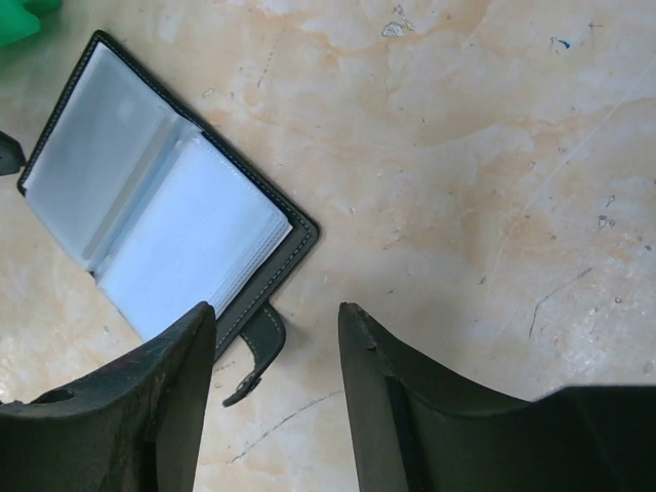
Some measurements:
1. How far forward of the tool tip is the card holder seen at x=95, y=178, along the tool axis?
Something like 9.0 centimetres.
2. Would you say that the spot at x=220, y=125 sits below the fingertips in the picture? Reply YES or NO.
NO.
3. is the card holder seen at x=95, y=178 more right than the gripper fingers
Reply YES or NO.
NO.
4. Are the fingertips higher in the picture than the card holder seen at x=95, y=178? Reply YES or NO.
NO.
